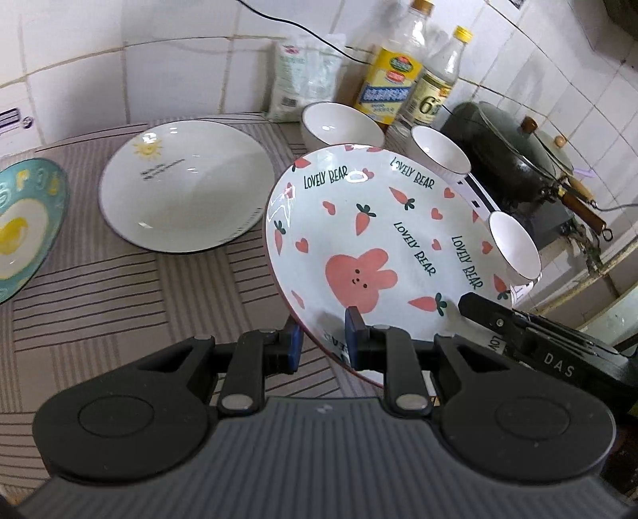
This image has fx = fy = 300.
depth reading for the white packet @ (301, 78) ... 38 centimetres.
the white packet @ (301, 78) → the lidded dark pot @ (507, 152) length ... 43 centimetres.
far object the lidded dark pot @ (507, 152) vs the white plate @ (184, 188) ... The lidded dark pot.
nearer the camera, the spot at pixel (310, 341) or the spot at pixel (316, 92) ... The spot at pixel (310, 341).
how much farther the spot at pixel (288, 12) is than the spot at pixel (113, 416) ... 27 centimetres.
